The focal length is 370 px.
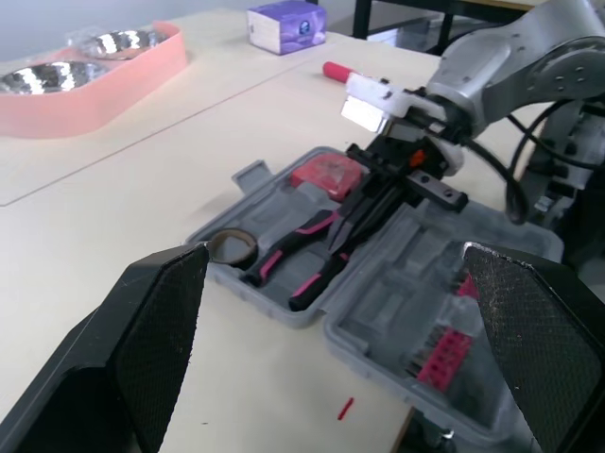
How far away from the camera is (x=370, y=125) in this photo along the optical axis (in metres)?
0.254

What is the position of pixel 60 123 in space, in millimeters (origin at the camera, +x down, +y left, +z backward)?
(-118, 285, -432)

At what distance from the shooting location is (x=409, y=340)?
9.96 inches

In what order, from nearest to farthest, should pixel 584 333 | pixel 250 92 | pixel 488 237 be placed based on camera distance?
pixel 584 333, pixel 488 237, pixel 250 92

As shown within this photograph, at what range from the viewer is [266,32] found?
0.660 m

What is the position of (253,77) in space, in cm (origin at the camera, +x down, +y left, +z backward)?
(-23.2, 7.9, -59.1)

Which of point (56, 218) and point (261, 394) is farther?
point (56, 218)

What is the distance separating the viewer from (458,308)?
26.1 centimetres

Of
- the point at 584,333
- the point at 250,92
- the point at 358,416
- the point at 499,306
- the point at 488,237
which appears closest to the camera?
the point at 584,333

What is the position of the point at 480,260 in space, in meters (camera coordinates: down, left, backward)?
(0.009, -0.046, -0.097)

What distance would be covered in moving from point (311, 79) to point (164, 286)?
0.576 metres

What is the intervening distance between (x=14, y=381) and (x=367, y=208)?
0.255 meters

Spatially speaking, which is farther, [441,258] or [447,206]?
[441,258]

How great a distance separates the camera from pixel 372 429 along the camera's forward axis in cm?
21.3

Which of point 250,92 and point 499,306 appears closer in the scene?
point 499,306

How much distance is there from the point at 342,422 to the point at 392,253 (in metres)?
0.136

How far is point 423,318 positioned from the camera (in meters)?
0.265

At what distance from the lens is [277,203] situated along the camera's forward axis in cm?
35.0

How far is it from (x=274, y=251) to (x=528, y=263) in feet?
0.753

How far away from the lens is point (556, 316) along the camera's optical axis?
67 millimetres

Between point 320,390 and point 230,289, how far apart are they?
0.321 ft

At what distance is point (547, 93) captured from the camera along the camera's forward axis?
265 millimetres
